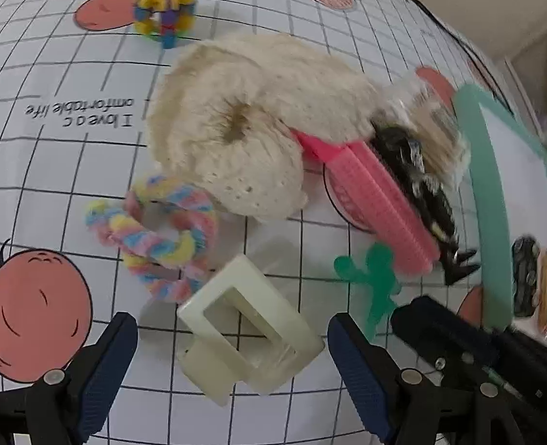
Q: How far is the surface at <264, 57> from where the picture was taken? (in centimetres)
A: That's 9.9 centimetres.
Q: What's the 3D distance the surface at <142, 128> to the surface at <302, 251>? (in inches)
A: Around 4.1 inches, point to point.
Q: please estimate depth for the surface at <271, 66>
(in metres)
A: Estimated at 0.099 metres.
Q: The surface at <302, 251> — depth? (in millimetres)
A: Roughly 151 millimetres.
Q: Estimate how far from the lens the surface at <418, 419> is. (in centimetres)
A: Approximately 5.6 centimetres.
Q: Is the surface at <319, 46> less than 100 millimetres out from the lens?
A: no
